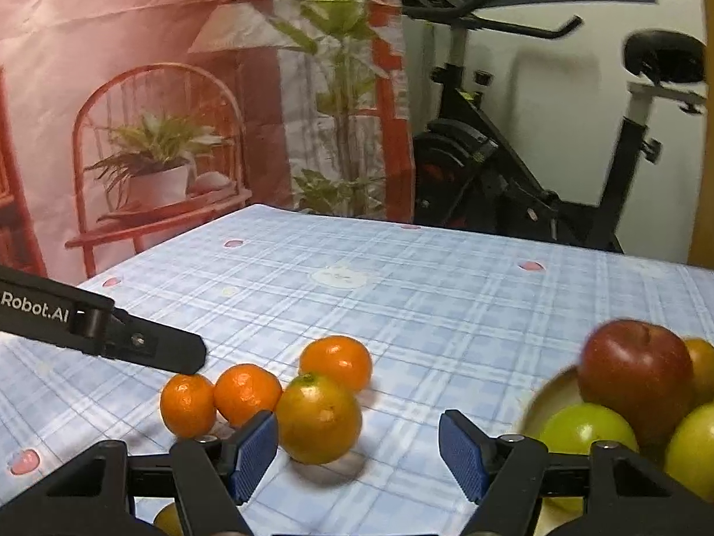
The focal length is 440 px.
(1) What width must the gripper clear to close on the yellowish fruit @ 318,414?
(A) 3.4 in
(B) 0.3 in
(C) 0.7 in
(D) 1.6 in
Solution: (D)
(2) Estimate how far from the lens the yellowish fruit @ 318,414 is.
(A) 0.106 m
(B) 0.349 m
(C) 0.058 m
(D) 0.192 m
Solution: (D)
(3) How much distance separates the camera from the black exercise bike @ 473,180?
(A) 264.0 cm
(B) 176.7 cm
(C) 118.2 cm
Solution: (C)
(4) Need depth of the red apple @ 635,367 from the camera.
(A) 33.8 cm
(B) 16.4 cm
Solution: (B)
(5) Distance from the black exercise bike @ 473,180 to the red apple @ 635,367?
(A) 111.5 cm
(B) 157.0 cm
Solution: (A)
